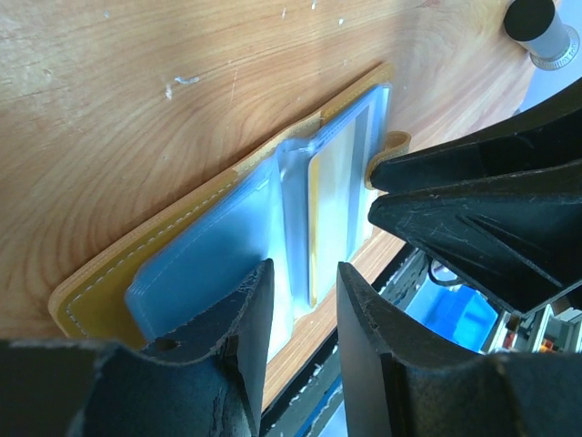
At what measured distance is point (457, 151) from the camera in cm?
17.0

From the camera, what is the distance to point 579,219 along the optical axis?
0.456 feet

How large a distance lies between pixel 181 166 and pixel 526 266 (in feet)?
0.47

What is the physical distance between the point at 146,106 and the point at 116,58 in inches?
0.47

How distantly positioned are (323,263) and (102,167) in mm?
114

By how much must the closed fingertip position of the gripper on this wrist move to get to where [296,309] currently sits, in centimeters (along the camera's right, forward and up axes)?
(-0.3, 3.4, -2.3)

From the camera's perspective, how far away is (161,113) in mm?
93

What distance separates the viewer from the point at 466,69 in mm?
285

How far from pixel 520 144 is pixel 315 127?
9.2 cm

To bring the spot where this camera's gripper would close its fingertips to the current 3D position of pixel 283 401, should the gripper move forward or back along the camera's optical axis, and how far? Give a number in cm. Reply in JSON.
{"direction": "forward", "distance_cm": 12.1}

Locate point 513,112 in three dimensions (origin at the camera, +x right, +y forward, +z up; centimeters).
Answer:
(34.0, 58.4, 16.2)

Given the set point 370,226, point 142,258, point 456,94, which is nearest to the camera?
point 142,258

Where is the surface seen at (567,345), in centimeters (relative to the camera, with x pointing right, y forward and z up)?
(299.2, 406.2, -137.2)

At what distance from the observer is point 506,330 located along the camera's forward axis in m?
4.38

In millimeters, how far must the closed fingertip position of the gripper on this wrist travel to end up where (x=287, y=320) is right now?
42

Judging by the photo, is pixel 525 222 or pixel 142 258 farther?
pixel 525 222

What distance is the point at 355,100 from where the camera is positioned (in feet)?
0.51

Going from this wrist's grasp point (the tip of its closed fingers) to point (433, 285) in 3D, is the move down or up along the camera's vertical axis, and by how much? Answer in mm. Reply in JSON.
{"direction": "down", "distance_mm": 87}

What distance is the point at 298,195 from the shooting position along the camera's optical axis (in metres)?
0.14

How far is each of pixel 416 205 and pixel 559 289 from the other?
0.07m

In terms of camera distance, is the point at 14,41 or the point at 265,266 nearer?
the point at 14,41

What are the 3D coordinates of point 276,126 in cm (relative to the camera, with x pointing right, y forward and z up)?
(-0.5, 13.0, 3.0)

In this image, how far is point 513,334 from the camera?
4356mm

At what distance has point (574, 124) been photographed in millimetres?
154

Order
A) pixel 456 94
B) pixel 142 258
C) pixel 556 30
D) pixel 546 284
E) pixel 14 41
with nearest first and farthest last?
pixel 14 41 → pixel 142 258 → pixel 546 284 → pixel 456 94 → pixel 556 30

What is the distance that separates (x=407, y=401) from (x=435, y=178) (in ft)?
0.48

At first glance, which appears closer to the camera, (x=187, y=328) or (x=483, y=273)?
(x=187, y=328)
